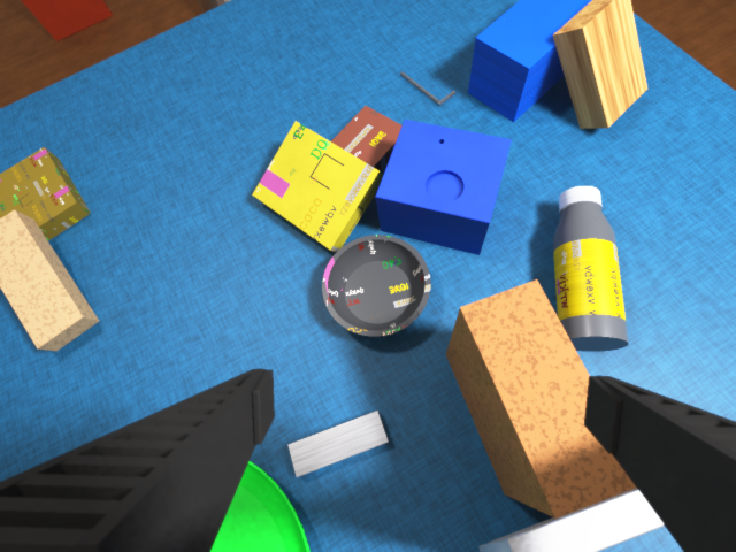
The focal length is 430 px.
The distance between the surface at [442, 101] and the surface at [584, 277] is 222 millimetres.
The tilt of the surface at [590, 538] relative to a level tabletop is 11 deg.
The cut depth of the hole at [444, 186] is 4 millimetres.
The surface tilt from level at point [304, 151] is 22 deg.
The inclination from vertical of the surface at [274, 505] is 67 deg.
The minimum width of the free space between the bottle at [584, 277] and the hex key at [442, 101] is 149 millimetres.
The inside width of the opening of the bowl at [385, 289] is 75 millimetres.
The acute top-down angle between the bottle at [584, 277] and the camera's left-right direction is 84 deg.
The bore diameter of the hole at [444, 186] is 28 millimetres.
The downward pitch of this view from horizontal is 67 deg.
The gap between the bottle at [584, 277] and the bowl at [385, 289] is 92 millimetres.
